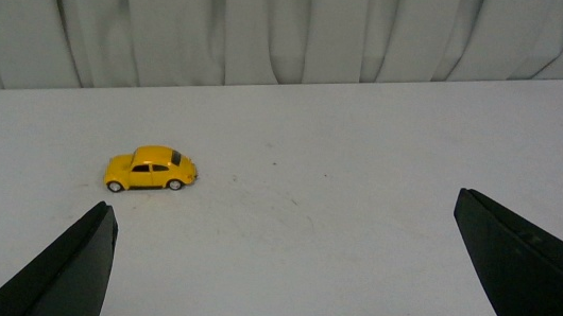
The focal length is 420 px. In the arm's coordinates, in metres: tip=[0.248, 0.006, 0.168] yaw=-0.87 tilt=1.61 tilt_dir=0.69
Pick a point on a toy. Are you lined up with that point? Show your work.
Toy: at (155, 165)
Going straight down, the gripper lands: below the image
Error right in the image ≈ -0.094 m
Error up in the image ≈ 0.299 m
Image right, in the arm's axes = (cos(yaw), sin(yaw)) = (cos(-0.87), sin(-0.87)) = (0.645, -0.764)
Image up, in the arm's axes = (-sin(yaw), cos(yaw)) = (0.764, 0.645)
Move = error right × image right + error up × image up = -0.094 × (0.645, -0.764) + 0.299 × (0.764, 0.645) = (0.168, 0.265) m
New position = tip + move = (0.248, 0.006) + (0.168, 0.265) = (0.416, 0.271) m
Distance to move = √(0.168² + 0.265²) = 0.314 m
Lined up (within 0.02 m)? 0.314 ≥ 0.02, so no
